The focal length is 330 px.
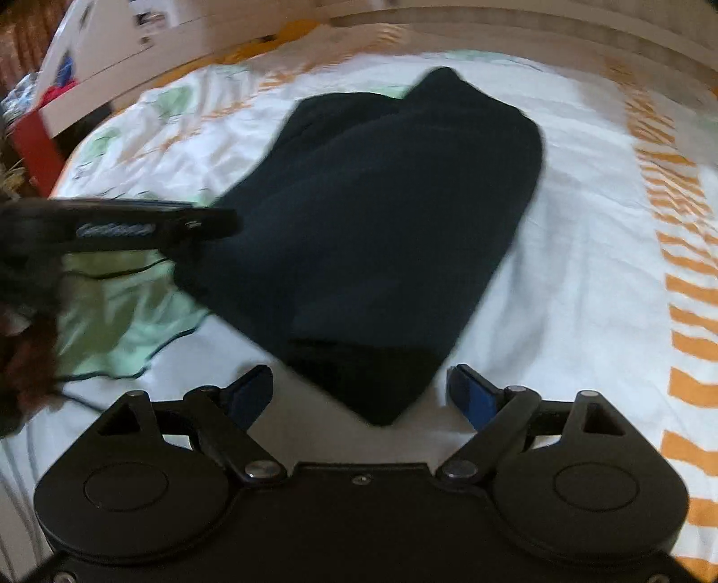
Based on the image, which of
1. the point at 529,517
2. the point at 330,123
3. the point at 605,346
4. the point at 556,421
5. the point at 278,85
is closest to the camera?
the point at 529,517

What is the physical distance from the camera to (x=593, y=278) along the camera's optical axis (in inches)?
6.52

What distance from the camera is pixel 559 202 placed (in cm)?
22.3

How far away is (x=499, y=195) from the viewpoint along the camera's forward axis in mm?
168

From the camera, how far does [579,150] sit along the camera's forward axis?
290 millimetres

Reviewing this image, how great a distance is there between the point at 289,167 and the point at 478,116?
0.449 feet

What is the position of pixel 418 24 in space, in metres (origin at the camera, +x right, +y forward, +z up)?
(0.213, 0.953, 1.030)

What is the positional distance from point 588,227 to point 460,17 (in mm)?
1204

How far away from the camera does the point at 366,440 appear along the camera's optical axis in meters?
0.127

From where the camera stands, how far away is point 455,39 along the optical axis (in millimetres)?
854

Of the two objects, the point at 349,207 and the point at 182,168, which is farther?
the point at 182,168

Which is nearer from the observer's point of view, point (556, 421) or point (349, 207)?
point (556, 421)

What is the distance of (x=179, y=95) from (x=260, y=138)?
0.492 m

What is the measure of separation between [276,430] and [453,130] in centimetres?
19.9

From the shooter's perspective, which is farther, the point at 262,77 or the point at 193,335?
the point at 262,77

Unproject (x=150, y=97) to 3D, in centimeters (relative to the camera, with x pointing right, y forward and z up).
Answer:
(-55.6, 62.6, 51.5)

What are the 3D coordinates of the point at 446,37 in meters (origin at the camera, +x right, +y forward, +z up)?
(0.288, 0.881, 0.890)

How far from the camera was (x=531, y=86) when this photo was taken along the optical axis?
46.5cm

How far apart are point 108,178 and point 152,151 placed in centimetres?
12.8

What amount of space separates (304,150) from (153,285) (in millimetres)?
149

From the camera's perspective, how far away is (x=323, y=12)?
107.6cm

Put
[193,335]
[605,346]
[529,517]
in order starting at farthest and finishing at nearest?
[193,335] > [605,346] > [529,517]

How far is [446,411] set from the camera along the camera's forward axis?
0.131m
